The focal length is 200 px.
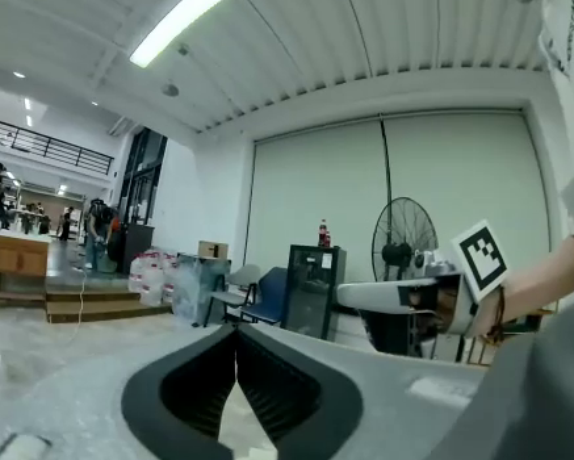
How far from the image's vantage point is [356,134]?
2243 millimetres

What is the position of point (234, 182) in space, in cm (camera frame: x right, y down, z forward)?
(-72.0, -68.2, 266.6)

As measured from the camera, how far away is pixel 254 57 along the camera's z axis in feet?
5.378

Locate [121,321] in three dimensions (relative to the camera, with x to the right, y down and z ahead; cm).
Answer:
(-167.5, 99.8, 150.4)

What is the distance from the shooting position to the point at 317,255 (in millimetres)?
1513

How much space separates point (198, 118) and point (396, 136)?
2.738 meters

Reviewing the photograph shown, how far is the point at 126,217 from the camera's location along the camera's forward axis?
4.452m

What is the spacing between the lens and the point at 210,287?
2108 millimetres

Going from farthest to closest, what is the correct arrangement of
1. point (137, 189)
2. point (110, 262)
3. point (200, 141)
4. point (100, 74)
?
point (137, 189), point (200, 141), point (110, 262), point (100, 74)

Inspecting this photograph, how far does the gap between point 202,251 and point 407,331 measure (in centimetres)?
276.7

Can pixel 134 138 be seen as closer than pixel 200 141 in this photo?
No

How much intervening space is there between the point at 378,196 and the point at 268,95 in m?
1.788

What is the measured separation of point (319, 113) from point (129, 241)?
326.5cm

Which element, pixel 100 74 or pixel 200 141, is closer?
pixel 100 74

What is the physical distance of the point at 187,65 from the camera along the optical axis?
1.610 metres

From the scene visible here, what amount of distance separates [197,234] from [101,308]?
1693 mm

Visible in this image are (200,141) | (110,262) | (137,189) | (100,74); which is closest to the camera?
(100,74)

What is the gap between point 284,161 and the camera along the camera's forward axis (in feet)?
8.576

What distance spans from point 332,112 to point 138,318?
3.246m

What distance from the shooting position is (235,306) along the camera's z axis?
183.0 centimetres

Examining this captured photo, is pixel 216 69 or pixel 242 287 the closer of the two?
pixel 216 69

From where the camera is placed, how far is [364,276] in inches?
80.52

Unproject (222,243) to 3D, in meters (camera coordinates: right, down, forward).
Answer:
(-0.855, 0.189, 2.553)
